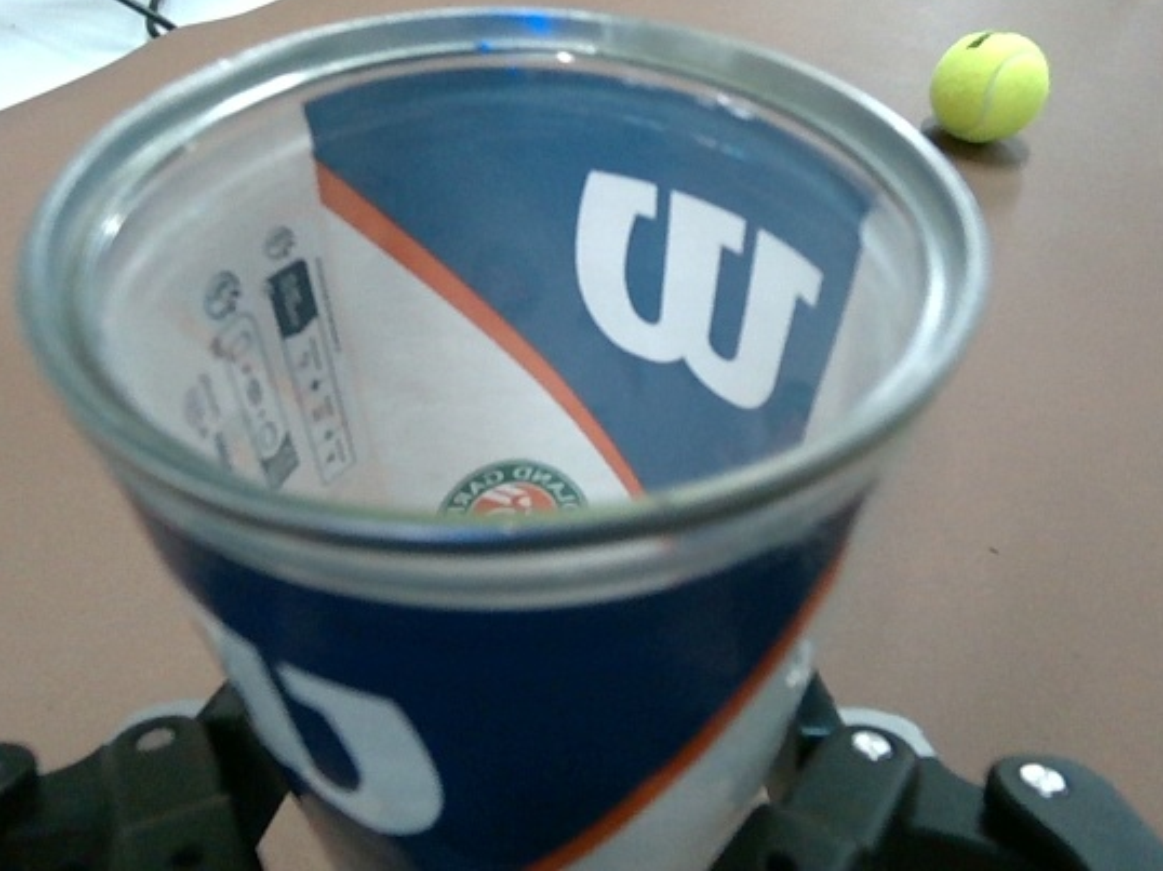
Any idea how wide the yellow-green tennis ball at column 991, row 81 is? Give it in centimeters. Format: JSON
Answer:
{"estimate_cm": 6.8}
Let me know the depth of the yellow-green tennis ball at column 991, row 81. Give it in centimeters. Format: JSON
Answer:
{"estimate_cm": 49.9}
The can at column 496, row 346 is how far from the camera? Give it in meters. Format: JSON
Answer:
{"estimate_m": 0.167}
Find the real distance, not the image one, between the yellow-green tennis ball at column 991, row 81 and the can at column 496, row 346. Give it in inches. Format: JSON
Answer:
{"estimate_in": 17.8}
